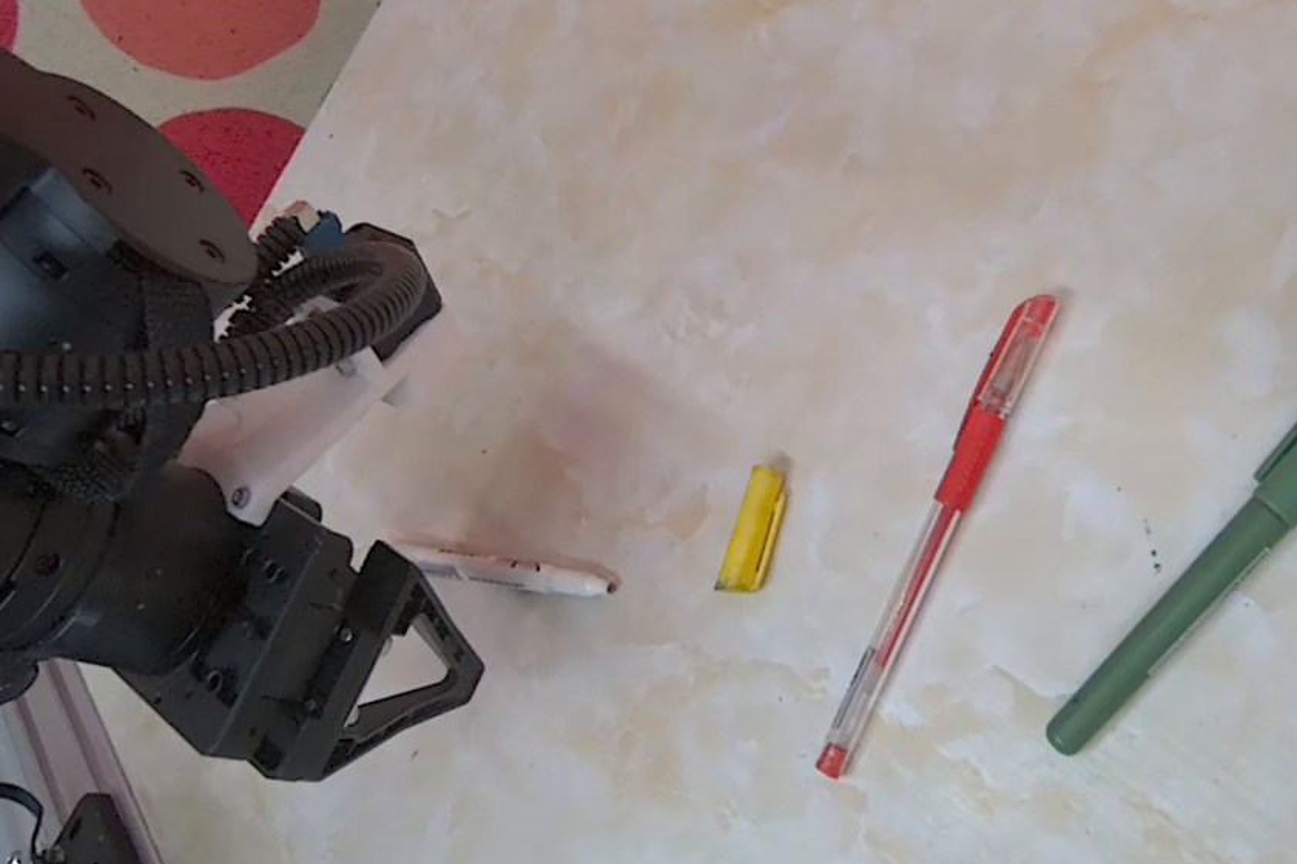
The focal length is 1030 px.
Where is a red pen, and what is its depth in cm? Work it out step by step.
Location: (992, 405)
Edge pixels: (827, 775), (1041, 294)
Apparent size = sqrt((1041 - 827)^2 + (775 - 294)^2) = 526 px
Real size ≈ 15.1 cm
Depth = focal length * real size / apparent size = 1030 * 15.1 / 526 = 29.6 cm
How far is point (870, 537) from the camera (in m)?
0.33
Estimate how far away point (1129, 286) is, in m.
0.31
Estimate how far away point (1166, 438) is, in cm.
29.3
